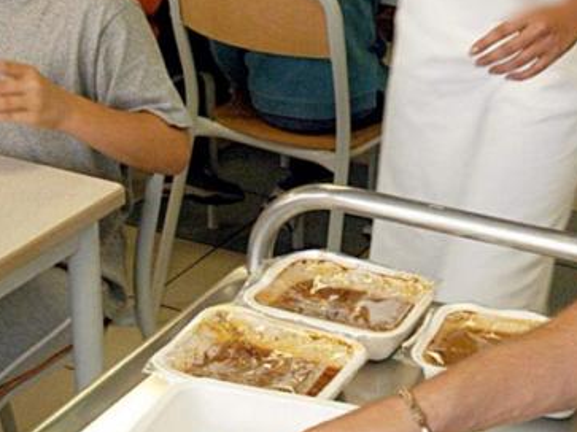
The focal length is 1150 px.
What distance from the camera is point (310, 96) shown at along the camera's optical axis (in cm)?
230

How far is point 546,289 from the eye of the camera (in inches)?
66.5

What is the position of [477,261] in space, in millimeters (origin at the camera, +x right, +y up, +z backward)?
(266, -64, -1608)

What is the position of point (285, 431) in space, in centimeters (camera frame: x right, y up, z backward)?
(0, -18, -96)

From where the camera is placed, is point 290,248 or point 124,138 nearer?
point 124,138

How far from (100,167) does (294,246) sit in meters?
0.97

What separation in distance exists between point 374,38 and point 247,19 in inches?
15.4

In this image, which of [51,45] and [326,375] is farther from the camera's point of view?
[51,45]

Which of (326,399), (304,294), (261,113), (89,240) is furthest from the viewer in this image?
(261,113)

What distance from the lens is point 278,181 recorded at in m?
3.02

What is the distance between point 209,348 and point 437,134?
0.61 meters

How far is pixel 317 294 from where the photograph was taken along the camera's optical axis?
46.5 inches

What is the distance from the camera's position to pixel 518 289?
1.62m

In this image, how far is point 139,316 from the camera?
6.27ft

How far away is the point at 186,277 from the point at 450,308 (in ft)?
4.90

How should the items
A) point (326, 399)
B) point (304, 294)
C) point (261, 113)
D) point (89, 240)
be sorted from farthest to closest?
1. point (261, 113)
2. point (89, 240)
3. point (304, 294)
4. point (326, 399)

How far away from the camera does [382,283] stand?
1193mm

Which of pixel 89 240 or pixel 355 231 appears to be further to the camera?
pixel 355 231

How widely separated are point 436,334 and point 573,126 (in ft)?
1.73

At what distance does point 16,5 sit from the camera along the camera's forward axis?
164 centimetres

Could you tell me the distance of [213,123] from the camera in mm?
2364

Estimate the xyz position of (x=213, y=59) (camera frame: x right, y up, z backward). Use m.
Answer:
(-0.17, 0.36, -2.68)

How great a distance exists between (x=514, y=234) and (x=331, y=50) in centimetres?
107
